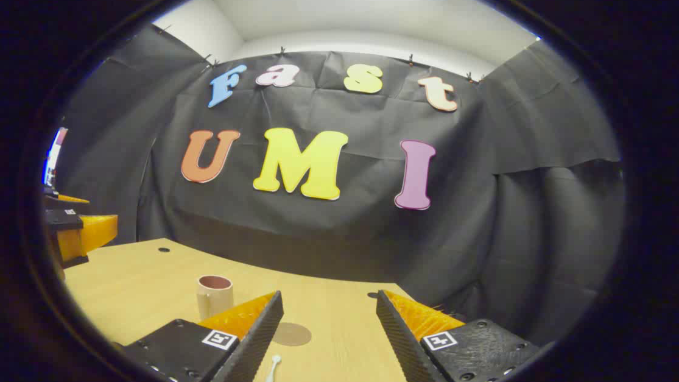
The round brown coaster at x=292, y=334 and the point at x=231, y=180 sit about 73 centimetres from each other.
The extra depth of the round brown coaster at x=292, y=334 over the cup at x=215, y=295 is 4 centimetres.
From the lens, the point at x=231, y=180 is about 77 centimetres away.
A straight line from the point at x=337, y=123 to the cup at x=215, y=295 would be 82 centimetres long.
